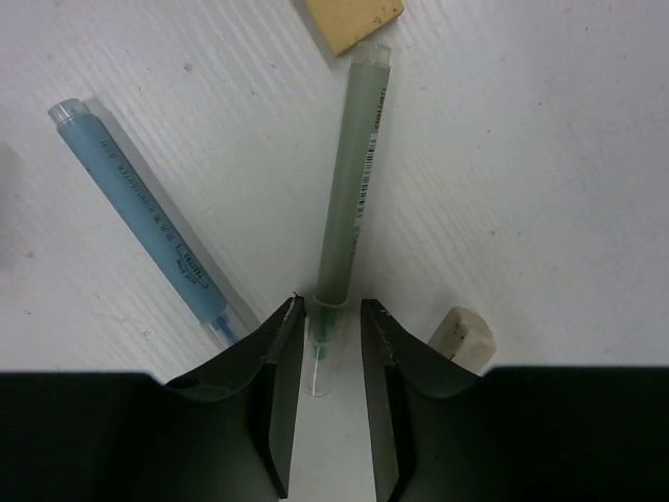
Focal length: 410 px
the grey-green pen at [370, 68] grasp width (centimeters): 1
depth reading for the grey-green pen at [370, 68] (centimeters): 11
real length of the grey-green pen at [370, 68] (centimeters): 13
